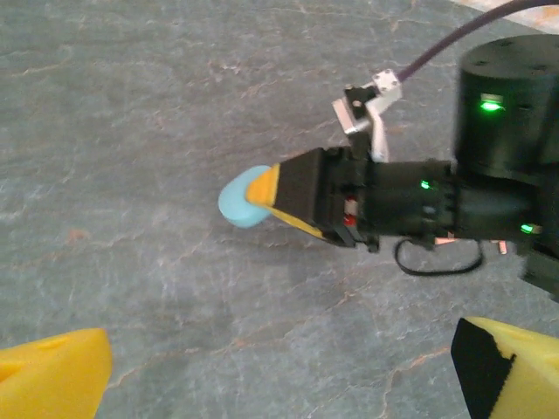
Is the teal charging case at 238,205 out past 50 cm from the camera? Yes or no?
No

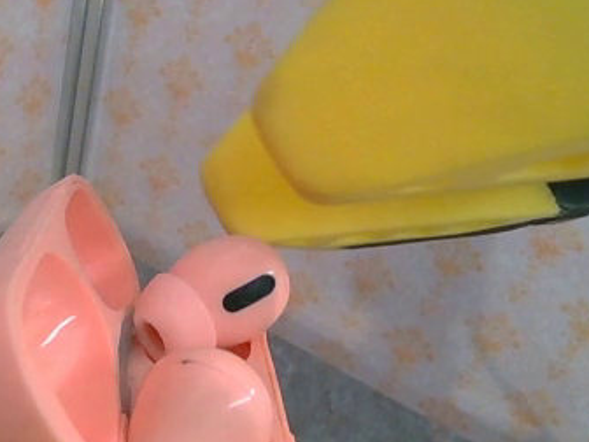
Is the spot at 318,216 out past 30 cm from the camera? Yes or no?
No

